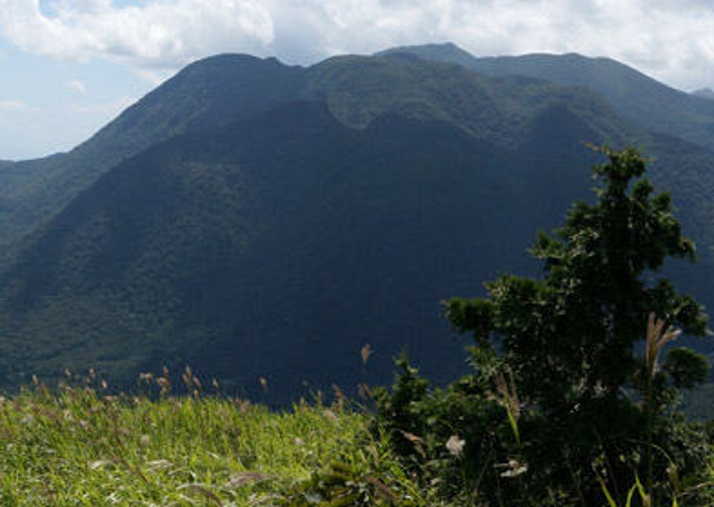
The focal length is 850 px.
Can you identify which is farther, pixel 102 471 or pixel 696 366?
pixel 102 471

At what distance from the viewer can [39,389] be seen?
896 cm

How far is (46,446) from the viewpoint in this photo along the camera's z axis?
6955mm

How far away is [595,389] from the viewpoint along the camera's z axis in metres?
4.00

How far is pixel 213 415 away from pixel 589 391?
14.8 feet

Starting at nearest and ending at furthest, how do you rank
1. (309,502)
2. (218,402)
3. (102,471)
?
(309,502)
(102,471)
(218,402)

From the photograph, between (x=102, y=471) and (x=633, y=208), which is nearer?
(x=633, y=208)

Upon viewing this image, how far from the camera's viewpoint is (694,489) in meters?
3.67

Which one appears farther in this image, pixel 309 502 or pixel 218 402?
pixel 218 402

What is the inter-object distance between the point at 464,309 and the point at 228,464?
247cm

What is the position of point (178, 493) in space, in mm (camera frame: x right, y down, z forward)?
(-1026, 1384, 4785)

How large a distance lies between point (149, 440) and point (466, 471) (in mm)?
3654

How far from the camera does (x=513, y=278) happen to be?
4.13 meters

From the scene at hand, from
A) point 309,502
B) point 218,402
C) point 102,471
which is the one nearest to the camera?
point 309,502

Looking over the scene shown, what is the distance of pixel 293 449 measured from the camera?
657cm

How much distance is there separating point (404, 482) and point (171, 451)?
9.09 feet

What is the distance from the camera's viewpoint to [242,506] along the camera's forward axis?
434 centimetres

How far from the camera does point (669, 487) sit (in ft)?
12.1

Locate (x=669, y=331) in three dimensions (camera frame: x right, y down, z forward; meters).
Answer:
(1.13, 0.29, 3.11)

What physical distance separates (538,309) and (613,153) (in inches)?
31.6

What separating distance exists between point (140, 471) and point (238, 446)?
2.19 metres

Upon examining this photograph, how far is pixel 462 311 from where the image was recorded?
170 inches

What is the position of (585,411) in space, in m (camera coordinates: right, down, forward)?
(1.04, 0.73, 3.87)
